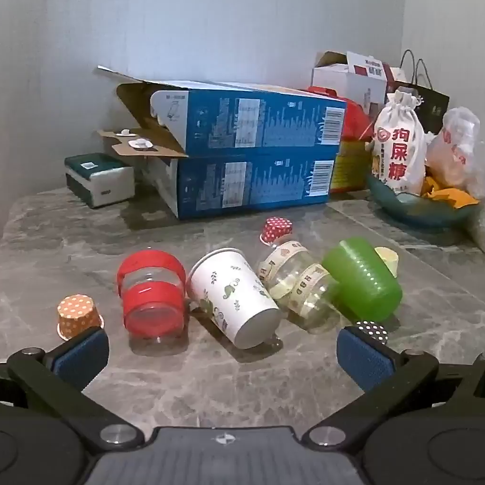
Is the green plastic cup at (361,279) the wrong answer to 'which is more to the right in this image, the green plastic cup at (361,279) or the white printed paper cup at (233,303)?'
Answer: no
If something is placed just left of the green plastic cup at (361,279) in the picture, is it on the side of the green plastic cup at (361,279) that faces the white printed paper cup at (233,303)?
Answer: yes
